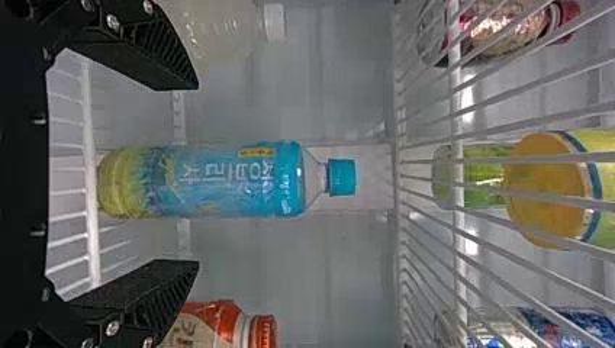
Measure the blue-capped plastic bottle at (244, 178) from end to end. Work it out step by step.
Actual size ≈ 20.3 cm
Edge pixels: (97, 180), (355, 178)
Size in the image = √((355 - 97)² + (180 - 178)²) = 258 px
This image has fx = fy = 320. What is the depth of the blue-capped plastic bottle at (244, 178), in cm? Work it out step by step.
Distance from the camera = focal length × actual size / size in the image = 320 × 20.3 / 258 = 25.2 cm
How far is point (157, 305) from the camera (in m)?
0.133
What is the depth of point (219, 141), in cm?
42.1
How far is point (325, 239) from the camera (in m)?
0.422
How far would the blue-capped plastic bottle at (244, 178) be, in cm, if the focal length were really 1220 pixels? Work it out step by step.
Distance from the camera = focal length × actual size / size in the image = 1220 × 20.3 / 258 = 96.0 cm
